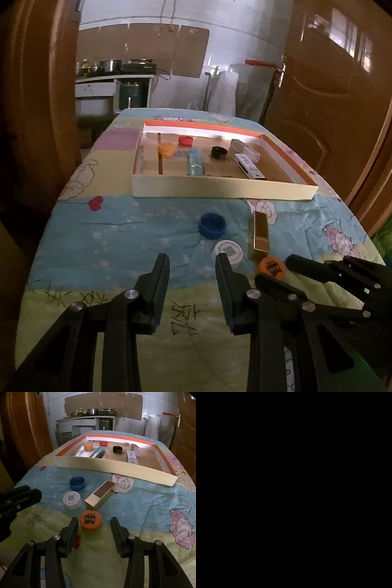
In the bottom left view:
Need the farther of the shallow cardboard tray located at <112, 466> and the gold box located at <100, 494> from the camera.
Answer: the shallow cardboard tray
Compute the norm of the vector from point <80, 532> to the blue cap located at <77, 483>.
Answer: 3.6 in
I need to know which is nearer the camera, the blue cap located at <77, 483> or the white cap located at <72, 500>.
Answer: the white cap
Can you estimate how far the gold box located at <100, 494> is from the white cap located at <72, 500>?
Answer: 1.7 in
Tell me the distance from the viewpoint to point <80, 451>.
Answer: 11.0 in
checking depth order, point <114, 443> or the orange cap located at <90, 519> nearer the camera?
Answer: the orange cap located at <90, 519>
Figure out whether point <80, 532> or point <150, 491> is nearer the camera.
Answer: point <80, 532>
